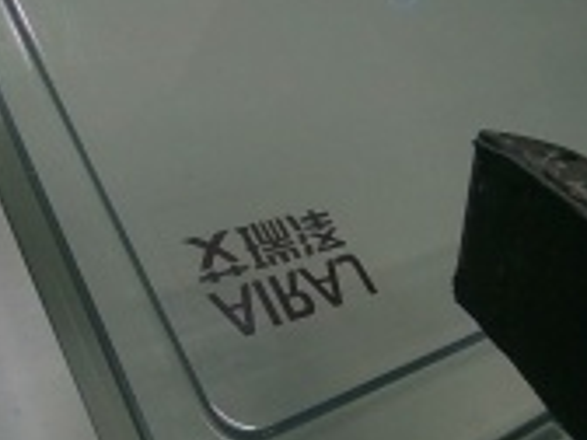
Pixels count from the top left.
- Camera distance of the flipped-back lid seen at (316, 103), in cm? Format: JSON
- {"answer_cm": 14.3}
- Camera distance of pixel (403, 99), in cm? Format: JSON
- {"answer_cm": 16.1}
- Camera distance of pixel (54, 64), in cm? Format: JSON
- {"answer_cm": 11.2}
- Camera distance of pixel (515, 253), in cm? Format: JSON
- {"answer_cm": 8.9}
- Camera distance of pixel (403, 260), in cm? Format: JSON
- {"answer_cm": 13.3}
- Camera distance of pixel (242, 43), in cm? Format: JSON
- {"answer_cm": 14.0}
